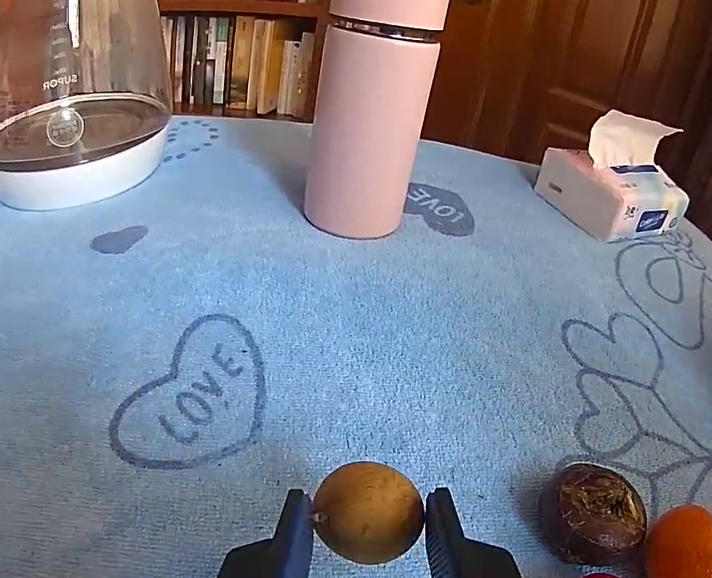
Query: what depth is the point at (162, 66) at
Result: That's 13.2 in.
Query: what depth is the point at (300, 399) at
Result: That's 7.9 in.
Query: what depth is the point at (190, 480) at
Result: That's 6.3 in.
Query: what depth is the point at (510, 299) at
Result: That's 11.2 in.
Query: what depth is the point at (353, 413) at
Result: That's 7.8 in.
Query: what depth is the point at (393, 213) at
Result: That's 12.6 in.
